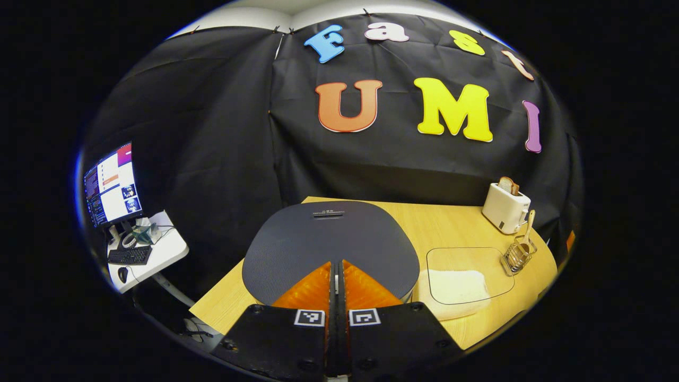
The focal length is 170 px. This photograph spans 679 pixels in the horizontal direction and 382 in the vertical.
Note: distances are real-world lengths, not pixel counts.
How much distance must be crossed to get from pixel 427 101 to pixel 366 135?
312 millimetres

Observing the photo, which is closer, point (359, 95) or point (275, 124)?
point (359, 95)

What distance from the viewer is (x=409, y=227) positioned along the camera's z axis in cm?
52.0

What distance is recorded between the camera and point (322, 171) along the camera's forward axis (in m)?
0.78

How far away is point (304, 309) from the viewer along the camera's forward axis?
0.07 m

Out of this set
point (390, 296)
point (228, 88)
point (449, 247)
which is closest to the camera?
point (390, 296)

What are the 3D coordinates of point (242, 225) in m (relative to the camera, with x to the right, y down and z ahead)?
(-0.504, 0.196, 0.768)

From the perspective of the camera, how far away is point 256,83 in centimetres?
61.7

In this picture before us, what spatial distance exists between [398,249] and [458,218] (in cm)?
55.2

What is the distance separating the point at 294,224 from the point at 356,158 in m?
0.54

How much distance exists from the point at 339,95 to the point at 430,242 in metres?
0.73

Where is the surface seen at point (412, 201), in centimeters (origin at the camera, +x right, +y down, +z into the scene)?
(33.8, 4.4, 71.4)

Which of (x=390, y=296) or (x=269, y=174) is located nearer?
(x=390, y=296)

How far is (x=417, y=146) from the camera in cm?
59.5

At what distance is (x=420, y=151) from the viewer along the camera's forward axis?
0.60 metres

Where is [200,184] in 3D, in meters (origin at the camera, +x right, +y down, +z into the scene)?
(-0.632, -0.041, 0.581)

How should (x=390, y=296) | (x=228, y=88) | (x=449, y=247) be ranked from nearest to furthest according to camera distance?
(x=390, y=296) → (x=449, y=247) → (x=228, y=88)

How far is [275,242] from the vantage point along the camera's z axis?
181 mm

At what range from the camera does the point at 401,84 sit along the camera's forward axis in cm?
51.5

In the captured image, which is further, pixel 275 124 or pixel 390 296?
pixel 275 124

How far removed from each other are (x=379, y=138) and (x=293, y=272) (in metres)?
0.64

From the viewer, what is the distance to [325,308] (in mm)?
74

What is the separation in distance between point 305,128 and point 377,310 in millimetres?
775
